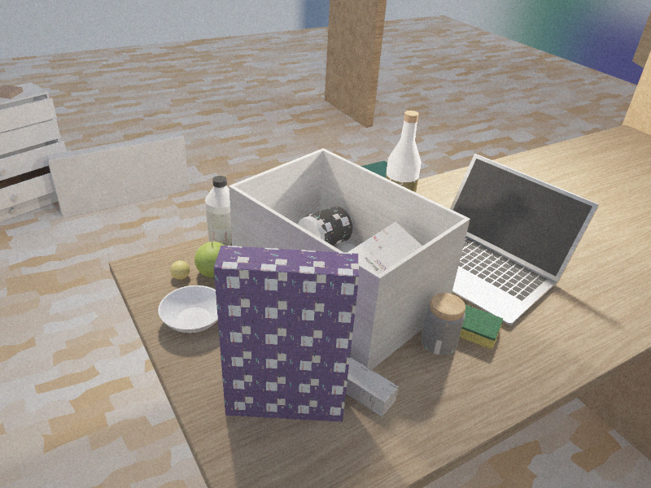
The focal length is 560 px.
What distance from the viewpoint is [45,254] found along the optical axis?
2.524 meters

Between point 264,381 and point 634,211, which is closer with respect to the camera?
point 264,381

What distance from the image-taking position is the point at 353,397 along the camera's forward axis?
0.943 metres

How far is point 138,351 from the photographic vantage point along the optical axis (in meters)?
2.079

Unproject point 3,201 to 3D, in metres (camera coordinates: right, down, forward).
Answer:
(-1.499, -0.199, 2.585)

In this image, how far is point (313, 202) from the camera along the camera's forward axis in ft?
4.198

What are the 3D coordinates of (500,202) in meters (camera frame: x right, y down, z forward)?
(0.409, -0.098, 1.301)

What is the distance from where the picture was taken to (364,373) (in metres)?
0.942

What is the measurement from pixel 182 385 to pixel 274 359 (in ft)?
0.728

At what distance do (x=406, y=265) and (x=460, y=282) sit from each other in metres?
0.333

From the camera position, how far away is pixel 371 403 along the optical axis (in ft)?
3.014

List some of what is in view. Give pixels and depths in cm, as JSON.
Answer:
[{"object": "laptop", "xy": [514, 237], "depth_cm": 127.9}, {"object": "bowl", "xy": [190, 308], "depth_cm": 109.9}, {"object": "ball", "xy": [180, 270], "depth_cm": 115.2}, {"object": "sponge", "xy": [481, 327], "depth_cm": 106.4}]

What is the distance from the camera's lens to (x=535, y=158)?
1.757 meters

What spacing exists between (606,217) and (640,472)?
2.925 feet

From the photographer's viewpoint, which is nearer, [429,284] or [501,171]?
[429,284]

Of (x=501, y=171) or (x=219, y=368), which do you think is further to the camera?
(x=501, y=171)

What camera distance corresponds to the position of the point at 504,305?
45.14 inches

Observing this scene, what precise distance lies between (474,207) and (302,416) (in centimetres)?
69.7
